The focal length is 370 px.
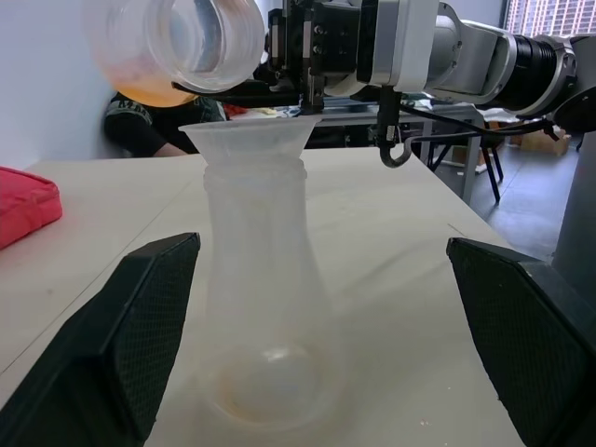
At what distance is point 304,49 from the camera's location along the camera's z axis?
0.680 ft

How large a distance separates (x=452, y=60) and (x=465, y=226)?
0.211 metres

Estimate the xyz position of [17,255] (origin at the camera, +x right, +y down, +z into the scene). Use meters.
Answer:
(-0.299, 0.033, 0.385)

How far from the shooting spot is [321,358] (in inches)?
8.91

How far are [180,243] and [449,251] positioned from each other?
0.074 meters

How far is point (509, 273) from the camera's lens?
2.88 inches

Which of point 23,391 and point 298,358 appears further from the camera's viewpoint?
point 298,358

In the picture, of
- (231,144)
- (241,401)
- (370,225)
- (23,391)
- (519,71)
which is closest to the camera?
(23,391)

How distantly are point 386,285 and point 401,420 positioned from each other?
12.9 cm

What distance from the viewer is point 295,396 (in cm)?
20.1

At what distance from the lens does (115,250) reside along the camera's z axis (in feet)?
1.270

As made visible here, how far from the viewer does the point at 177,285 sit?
83 millimetres

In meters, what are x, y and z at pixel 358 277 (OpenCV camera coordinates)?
(0.052, 0.045, 0.317)

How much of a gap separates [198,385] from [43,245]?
31.1 centimetres

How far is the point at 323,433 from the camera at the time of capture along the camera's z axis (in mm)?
180

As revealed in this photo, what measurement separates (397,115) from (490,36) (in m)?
0.082

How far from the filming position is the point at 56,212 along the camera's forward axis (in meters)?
0.477

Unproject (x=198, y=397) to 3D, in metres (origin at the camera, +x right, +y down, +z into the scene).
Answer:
(-0.055, 0.096, 0.201)

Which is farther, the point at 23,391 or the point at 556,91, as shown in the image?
the point at 556,91

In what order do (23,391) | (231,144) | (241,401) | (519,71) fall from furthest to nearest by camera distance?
1. (519,71)
2. (241,401)
3. (231,144)
4. (23,391)

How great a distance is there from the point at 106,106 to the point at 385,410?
3.599ft

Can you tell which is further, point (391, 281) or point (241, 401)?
point (391, 281)

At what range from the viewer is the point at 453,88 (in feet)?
0.891
